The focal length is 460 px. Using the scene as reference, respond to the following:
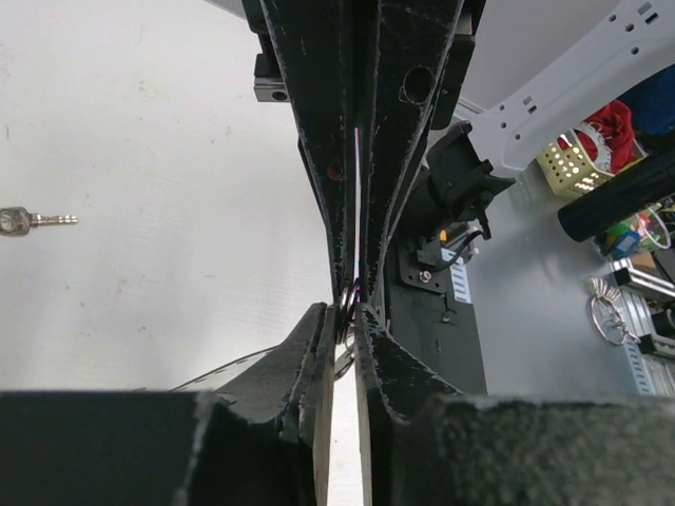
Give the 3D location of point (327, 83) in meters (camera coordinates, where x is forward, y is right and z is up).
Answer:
(0.127, -0.003, 0.047)

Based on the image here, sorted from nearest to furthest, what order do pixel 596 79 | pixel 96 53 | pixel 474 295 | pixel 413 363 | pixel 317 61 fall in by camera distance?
pixel 413 363 < pixel 317 61 < pixel 596 79 < pixel 96 53 < pixel 474 295

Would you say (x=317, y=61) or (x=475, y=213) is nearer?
(x=317, y=61)

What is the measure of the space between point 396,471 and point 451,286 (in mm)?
528

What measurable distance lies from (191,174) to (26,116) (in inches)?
5.55

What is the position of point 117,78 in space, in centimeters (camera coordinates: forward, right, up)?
(45.8, -21.8, 17.3)

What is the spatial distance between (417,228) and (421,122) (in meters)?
0.430

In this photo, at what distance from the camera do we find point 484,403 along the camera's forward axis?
33 mm

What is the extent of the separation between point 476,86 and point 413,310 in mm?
456

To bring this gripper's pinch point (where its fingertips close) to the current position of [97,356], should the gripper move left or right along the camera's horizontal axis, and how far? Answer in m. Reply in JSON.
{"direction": "left", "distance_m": 0.178}

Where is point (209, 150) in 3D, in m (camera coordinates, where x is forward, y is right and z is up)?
(0.474, -0.131, 0.105)

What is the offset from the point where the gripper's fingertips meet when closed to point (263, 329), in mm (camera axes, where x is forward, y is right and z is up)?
(263, -69, -49)

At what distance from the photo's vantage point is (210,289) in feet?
1.331

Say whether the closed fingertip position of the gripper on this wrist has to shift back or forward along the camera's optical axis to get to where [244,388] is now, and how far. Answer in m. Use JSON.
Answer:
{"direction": "back", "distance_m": 0.070}

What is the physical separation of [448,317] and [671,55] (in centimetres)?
32.4

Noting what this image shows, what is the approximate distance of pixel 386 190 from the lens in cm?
13.9

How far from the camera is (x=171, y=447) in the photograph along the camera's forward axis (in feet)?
0.105

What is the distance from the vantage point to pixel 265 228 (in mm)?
465

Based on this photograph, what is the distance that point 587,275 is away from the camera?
29.44 inches

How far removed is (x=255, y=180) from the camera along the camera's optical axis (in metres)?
0.487

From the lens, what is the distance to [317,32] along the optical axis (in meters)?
0.119

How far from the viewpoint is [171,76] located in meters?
0.495

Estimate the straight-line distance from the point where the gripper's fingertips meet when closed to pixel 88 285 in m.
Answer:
0.285

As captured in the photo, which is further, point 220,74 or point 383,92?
point 220,74

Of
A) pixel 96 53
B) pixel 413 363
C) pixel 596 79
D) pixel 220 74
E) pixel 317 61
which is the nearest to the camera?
pixel 413 363

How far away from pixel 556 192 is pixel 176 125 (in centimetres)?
65.0

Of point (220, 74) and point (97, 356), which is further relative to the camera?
point (220, 74)
